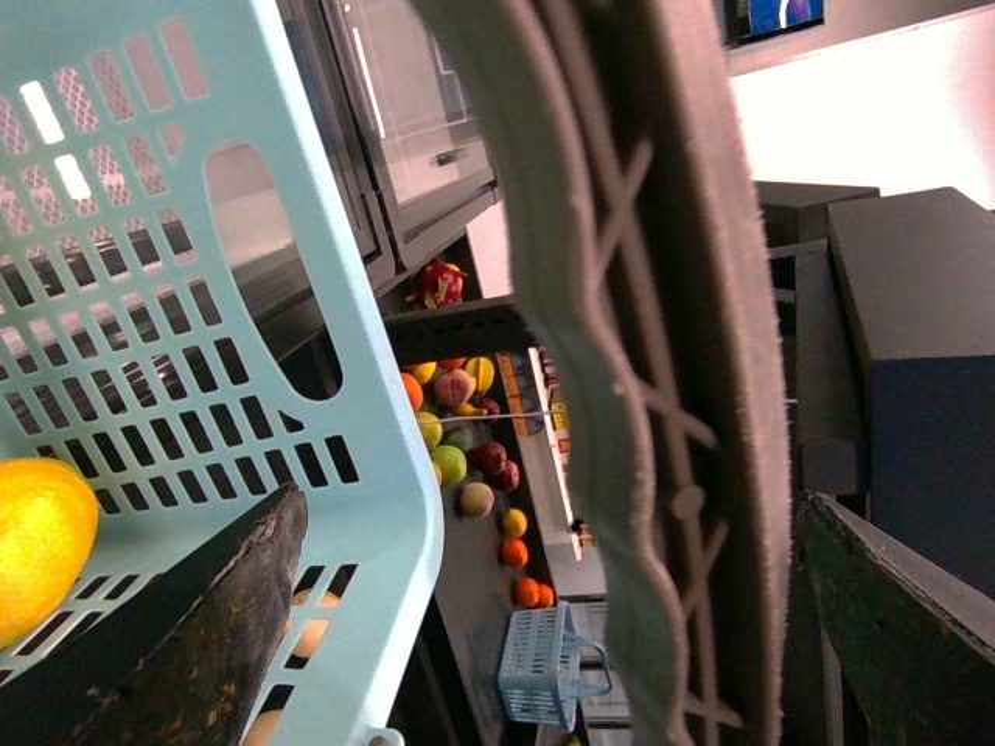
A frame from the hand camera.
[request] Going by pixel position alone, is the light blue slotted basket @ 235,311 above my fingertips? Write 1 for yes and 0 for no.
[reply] 1
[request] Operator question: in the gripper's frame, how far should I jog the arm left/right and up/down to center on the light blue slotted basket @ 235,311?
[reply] left 117 mm, down 34 mm
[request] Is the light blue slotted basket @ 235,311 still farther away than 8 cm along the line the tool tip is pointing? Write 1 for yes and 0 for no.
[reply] 1
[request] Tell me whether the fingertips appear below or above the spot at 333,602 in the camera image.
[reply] above
